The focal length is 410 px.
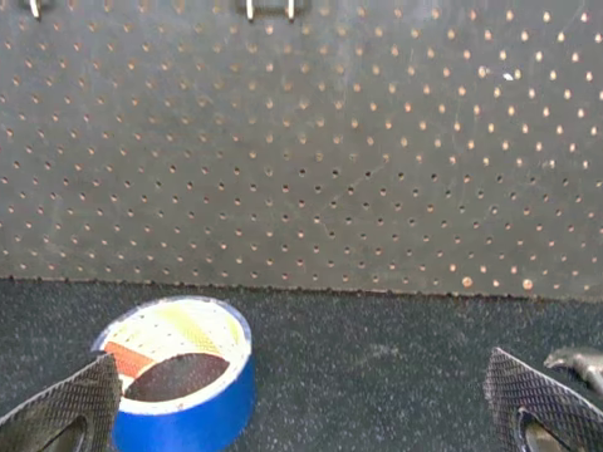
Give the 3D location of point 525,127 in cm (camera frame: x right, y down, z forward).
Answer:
(16.9, -7.4, 30.8)

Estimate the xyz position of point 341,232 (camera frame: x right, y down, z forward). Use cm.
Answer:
(3.3, 0.6, 34.2)

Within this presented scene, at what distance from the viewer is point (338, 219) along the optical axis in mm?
338

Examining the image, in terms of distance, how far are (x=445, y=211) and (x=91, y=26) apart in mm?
302

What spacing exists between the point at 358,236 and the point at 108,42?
24.1 cm

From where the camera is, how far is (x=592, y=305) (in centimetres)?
34.7

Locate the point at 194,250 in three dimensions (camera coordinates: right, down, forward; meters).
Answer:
(-0.092, 0.021, 0.353)

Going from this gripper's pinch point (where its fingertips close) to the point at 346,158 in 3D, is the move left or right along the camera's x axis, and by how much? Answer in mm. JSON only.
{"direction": "right", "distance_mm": 34}

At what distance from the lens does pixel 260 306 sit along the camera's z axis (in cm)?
34.0

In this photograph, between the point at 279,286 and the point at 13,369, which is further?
the point at 279,286

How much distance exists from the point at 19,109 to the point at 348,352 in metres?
0.31

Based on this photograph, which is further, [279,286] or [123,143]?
[279,286]

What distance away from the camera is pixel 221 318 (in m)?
0.26

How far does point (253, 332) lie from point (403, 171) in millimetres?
171

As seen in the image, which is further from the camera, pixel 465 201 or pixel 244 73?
pixel 465 201

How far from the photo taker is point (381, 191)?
1.080 ft

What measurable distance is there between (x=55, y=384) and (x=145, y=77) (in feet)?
0.92

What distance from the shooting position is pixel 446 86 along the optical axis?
11.85 inches

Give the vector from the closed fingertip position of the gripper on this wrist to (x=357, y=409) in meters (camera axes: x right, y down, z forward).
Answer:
(0.035, 0.085, 0.159)

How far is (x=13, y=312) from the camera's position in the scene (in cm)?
33.0

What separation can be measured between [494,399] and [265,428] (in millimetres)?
185

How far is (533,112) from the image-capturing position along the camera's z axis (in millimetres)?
305

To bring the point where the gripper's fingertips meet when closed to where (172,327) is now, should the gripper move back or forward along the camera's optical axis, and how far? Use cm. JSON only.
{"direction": "forward", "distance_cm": 17.6}

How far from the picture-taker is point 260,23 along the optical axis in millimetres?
292

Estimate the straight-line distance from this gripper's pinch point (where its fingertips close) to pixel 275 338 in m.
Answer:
0.22
